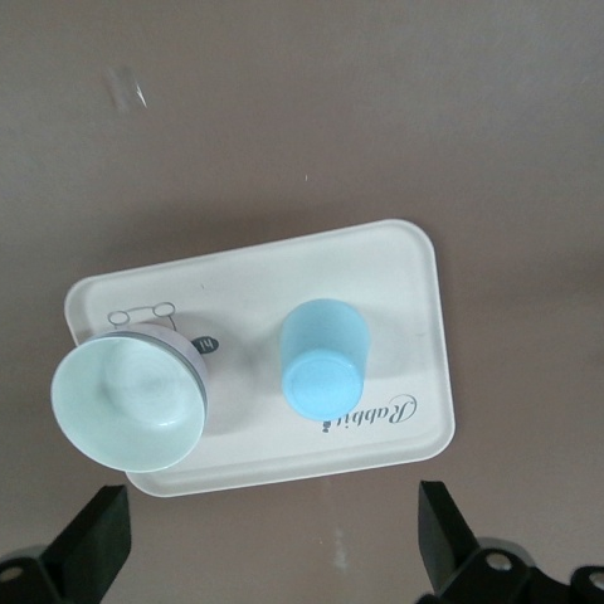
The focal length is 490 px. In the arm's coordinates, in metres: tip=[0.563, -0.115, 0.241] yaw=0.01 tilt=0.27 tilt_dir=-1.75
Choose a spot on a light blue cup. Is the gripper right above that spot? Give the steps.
Light blue cup: at (324, 334)
Where the gripper would land: (308, 278)
Error right in the image ≈ 0.014 m
Error up in the image ≈ -0.024 m
Image right, in the arm's axes = (cos(yaw), sin(yaw)) = (cos(0.01), sin(0.01)) = (1.000, 0.010)
Image up, in the arm's axes = (-sin(yaw), cos(yaw)) = (-0.010, 1.000)
Move = error right × image right + error up × image up = 0.014 × (1.000, 0.010) + (-0.024) × (-0.010, 1.000) = (0.014, -0.024) m
Target = tip + move = (0.563, -0.115) + (0.014, -0.024) = (0.577, -0.139) m
Distance to move = √(0.014² + (-0.024)²) = 0.028 m
Lined up (within 0.02 m)? 0.028 ≥ 0.02, so no
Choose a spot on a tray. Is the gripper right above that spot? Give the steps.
Tray: at (229, 301)
Where the gripper would land: (308, 278)
Error right in the image ≈ -0.065 m
Error up in the image ≈ -0.018 m
Image right, in the arm's axes = (cos(yaw), sin(yaw)) = (cos(0.01), sin(0.01)) = (1.000, 0.010)
Image up, in the arm's axes = (-sin(yaw), cos(yaw)) = (-0.010, 1.000)
Move = error right × image right + error up × image up = -0.065 × (1.000, 0.010) + (-0.018) × (-0.010, 1.000) = (-0.065, -0.019) m
Target = tip + move = (0.563, -0.115) + (-0.065, -0.019) = (0.498, -0.134) m
Distance to move = √((-0.065)² + (-0.019)²) = 0.068 m
Lined up (within 0.02 m)? 0.068 ≥ 0.02, so no
